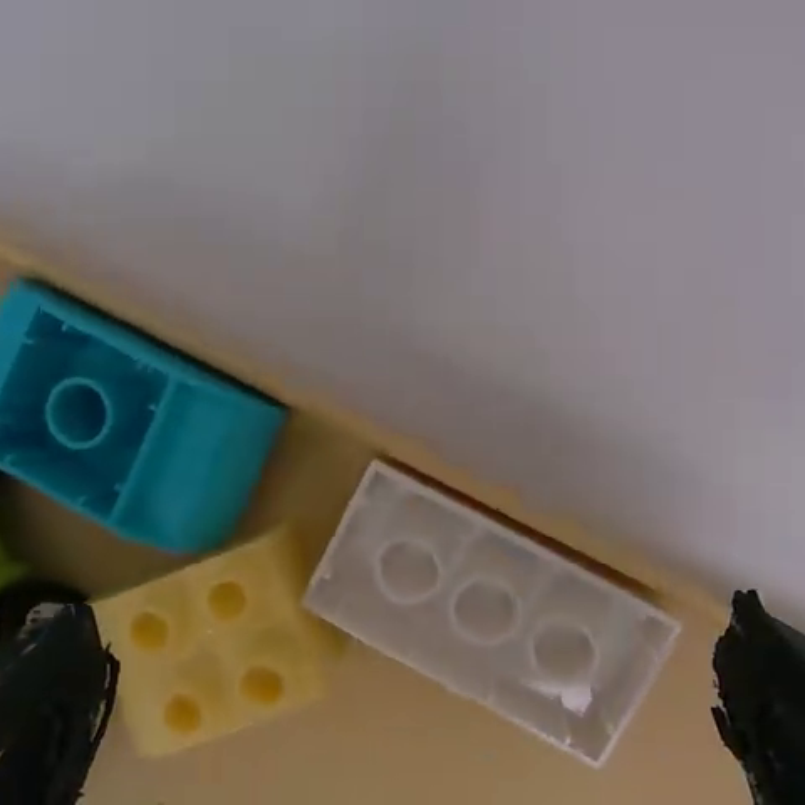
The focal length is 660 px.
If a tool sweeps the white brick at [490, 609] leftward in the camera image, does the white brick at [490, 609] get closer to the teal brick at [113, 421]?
yes

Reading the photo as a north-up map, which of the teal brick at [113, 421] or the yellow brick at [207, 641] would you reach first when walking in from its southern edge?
the yellow brick

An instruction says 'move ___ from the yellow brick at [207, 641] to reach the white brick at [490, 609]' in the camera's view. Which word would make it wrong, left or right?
left

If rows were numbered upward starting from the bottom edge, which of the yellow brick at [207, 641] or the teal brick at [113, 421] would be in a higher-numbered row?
the teal brick

